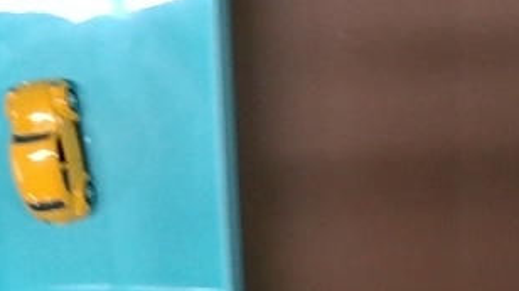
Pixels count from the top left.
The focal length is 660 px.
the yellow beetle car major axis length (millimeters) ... 103
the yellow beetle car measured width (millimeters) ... 47
